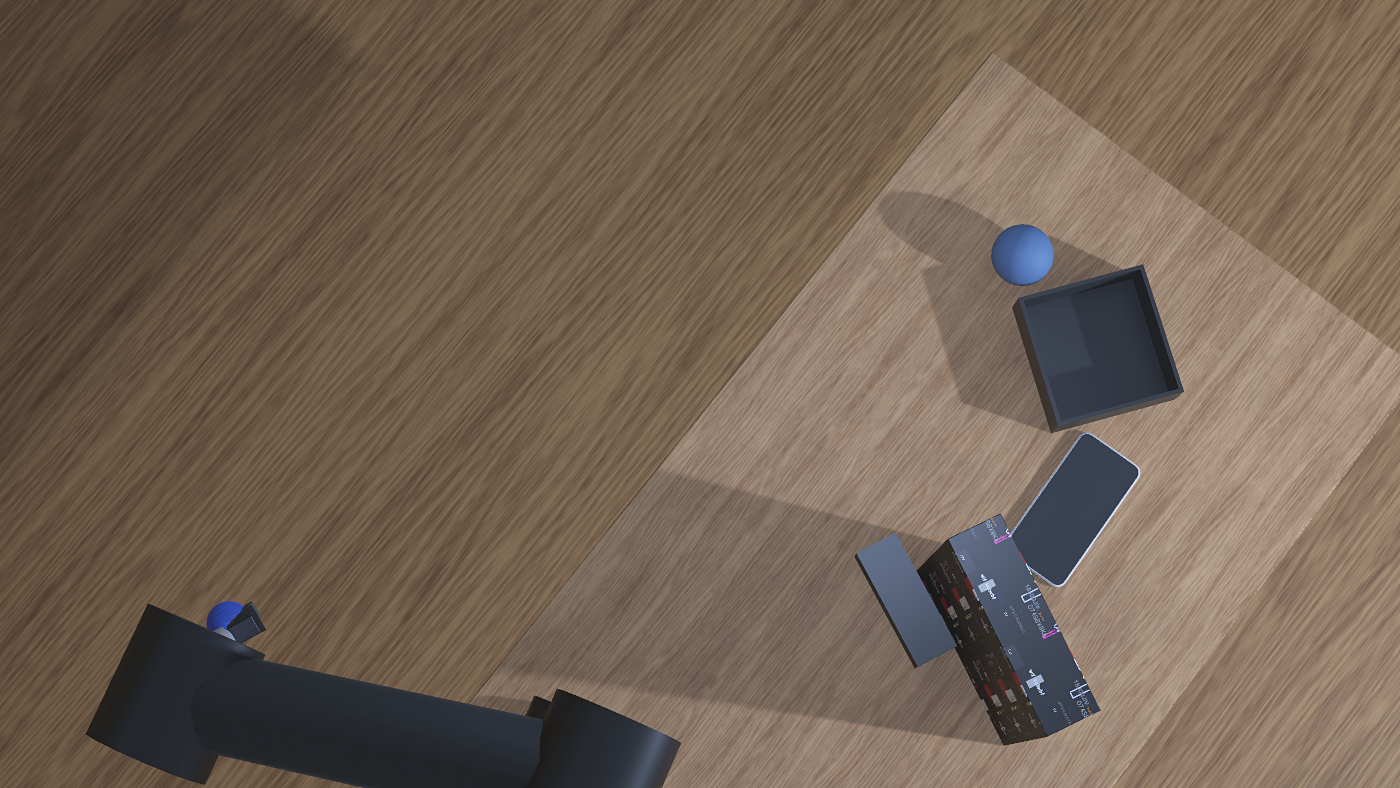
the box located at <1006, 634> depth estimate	2.06 meters
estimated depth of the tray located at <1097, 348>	2.40 meters
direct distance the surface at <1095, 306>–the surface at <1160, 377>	0.10 meters
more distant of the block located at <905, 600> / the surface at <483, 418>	The surface at <483, 418>
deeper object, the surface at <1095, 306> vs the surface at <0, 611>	The surface at <0, 611>
